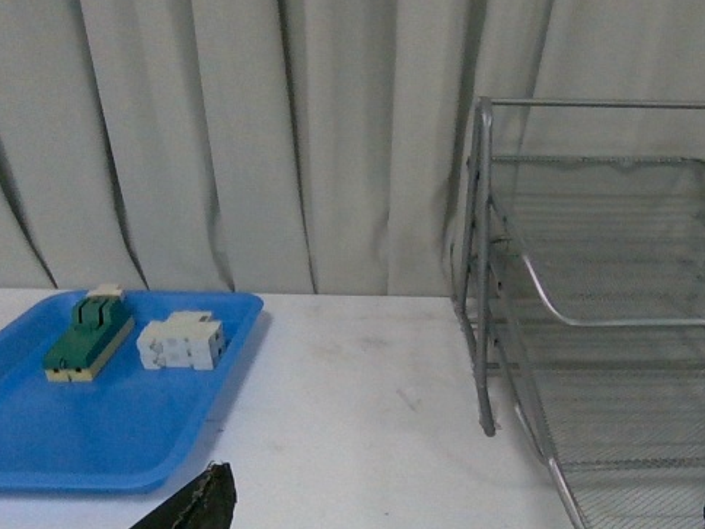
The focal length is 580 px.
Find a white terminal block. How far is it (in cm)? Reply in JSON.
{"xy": [190, 338], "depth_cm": 56.7}
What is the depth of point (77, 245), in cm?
69.1
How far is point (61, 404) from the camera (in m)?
0.546
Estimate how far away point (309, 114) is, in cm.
60.3
